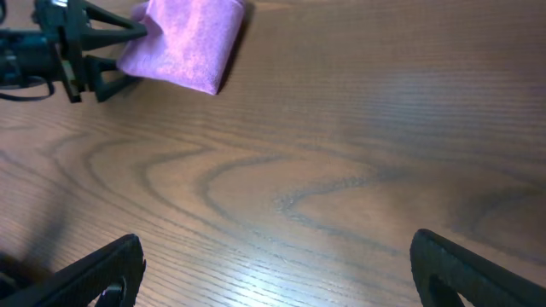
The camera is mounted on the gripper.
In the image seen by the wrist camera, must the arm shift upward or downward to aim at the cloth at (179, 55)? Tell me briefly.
Needs to go up.
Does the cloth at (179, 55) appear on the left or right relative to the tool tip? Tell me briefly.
My answer: left.
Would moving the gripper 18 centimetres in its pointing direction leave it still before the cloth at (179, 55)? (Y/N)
Y
